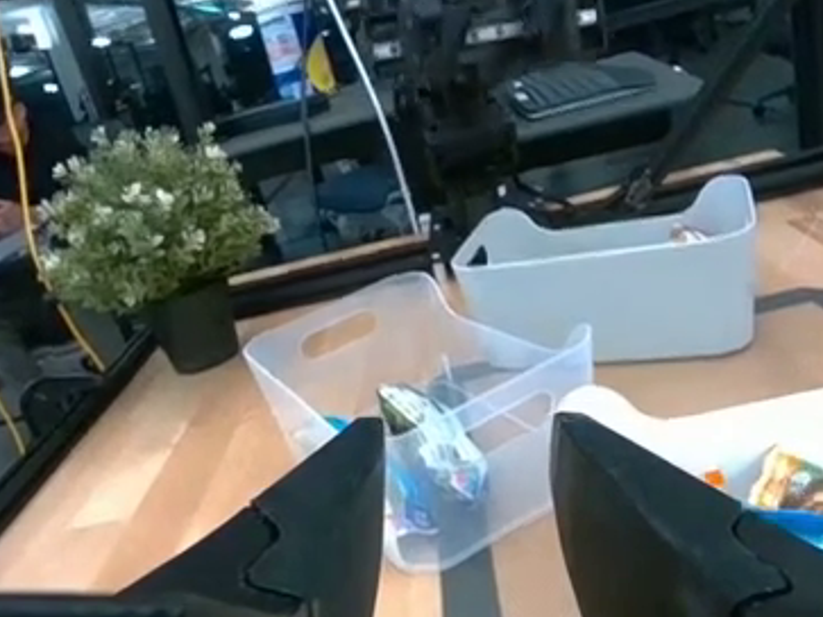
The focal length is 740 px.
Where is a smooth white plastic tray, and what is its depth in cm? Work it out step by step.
Location: (663, 296)
Endpoints: (467, 303), (754, 260)
Size in the image = sqrt((754 - 467)^2 + (303 - 260)^2) = 290 px
Physical size ≈ 18.1 cm
Depth = focal length * physical size / size in the image = 740 * 18.1 / 290 = 46.2 cm
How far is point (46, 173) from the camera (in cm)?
275.6
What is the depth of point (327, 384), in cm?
52.2
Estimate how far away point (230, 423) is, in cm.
56.7
